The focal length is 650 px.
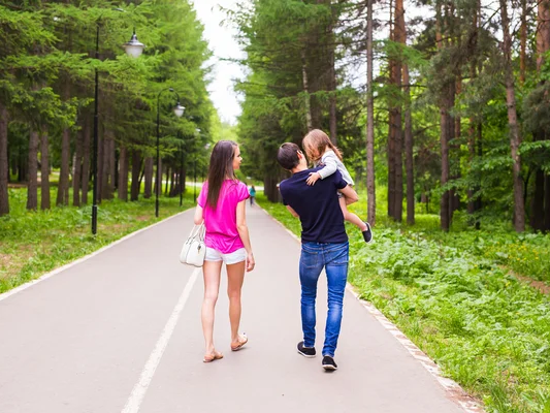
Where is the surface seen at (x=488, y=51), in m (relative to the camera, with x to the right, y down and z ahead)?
(7.02, -5.10, 21.26)

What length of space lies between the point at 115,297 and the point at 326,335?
4745 mm

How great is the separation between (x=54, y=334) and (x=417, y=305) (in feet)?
15.2

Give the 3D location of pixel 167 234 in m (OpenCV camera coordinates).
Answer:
(-3.56, 0.94, 21.74)

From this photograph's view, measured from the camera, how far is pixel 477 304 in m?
9.14

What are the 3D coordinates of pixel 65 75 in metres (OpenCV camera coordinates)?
(-6.19, -3.86, 19.39)

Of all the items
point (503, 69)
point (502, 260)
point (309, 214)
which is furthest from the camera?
point (503, 69)

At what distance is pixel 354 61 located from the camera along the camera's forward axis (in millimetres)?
25143

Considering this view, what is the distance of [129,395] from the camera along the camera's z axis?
5119 mm

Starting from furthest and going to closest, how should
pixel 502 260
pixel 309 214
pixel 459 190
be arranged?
pixel 459 190 → pixel 502 260 → pixel 309 214

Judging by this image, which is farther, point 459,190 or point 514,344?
point 459,190

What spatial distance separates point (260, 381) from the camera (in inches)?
216

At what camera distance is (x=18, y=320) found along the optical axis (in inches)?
316

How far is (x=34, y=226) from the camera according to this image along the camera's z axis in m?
20.5

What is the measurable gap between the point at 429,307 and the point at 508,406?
4096mm

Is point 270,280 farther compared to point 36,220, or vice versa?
point 36,220

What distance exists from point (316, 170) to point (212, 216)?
1075 millimetres

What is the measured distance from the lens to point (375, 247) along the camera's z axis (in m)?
16.1

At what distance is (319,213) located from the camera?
5868mm

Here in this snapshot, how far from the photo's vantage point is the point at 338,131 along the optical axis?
35.7 meters

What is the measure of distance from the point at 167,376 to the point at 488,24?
18821mm

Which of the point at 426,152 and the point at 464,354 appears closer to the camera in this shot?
the point at 464,354

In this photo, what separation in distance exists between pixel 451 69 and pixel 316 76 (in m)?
9.91
